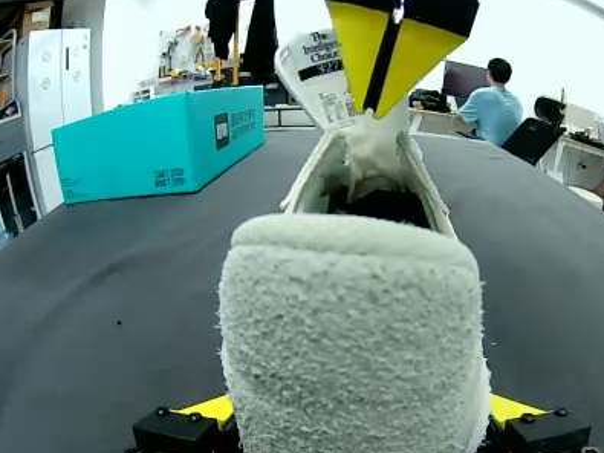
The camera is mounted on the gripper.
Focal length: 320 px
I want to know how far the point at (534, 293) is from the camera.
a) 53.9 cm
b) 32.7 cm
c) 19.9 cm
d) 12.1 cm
c)
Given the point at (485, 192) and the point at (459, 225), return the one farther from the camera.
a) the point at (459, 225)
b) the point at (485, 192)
b)
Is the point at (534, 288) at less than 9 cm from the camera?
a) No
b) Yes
a)
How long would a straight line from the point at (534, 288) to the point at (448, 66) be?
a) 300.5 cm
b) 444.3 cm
a)
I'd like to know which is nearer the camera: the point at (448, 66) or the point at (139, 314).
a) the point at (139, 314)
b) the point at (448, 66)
a)
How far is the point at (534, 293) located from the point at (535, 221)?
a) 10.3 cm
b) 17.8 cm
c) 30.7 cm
b)
